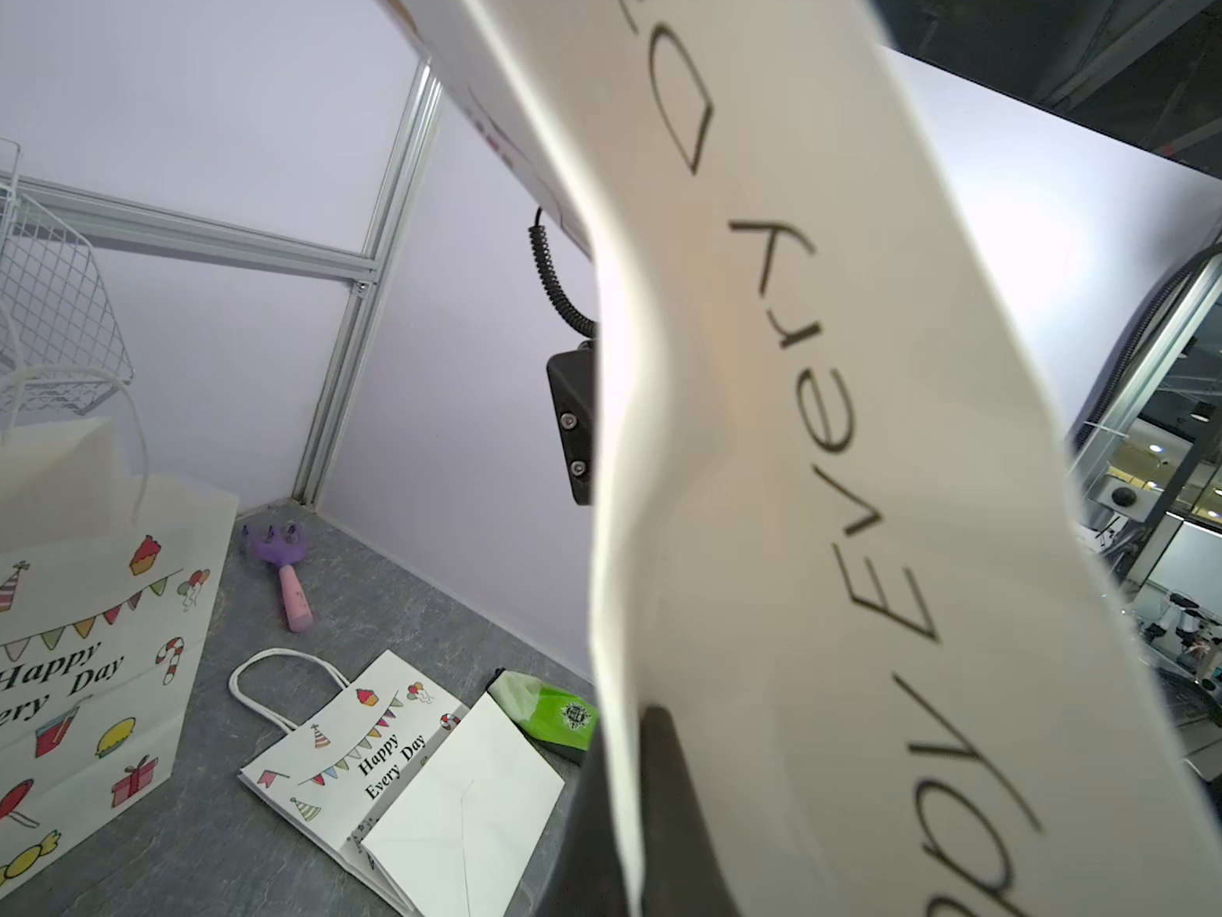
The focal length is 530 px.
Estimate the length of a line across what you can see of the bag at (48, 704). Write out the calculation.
Actual span ≈ 29.5 cm
Endpoints: (48, 423), (48, 859)
Span in the image = 859 - 423 = 436 px
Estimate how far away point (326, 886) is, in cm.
44.9
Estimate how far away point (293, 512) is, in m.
0.850
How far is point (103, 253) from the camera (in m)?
0.512
